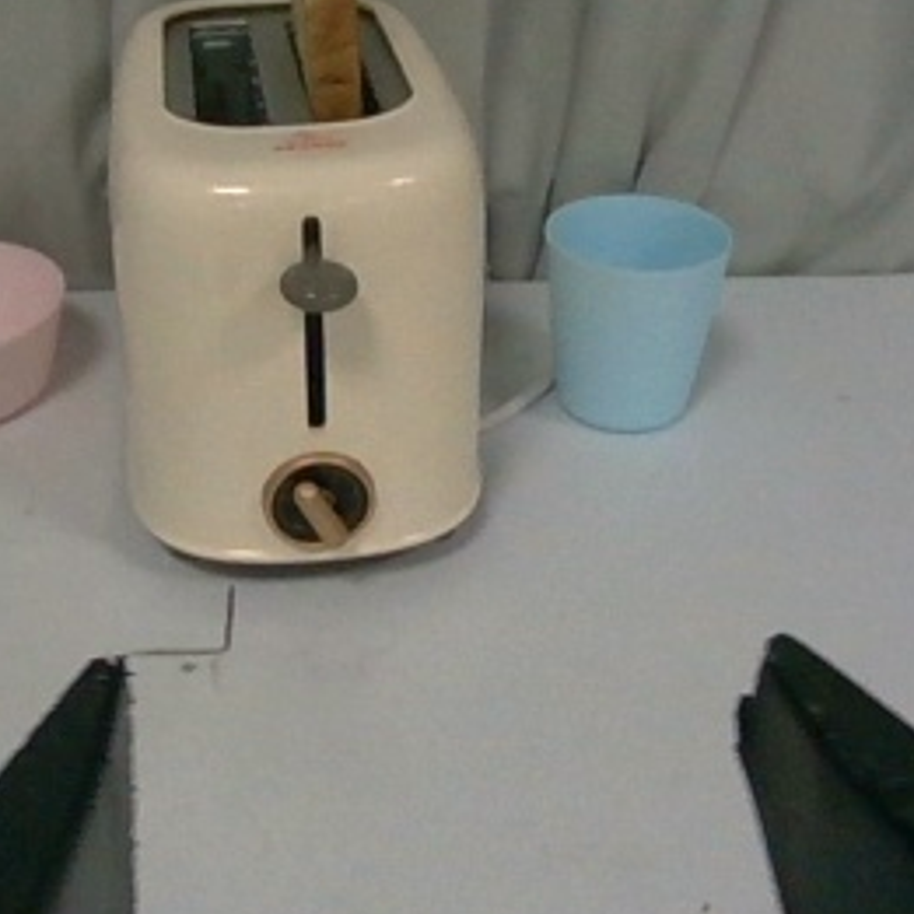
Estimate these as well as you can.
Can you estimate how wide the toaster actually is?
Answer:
13 cm
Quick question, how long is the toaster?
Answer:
20 cm
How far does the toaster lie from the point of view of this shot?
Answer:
45 cm
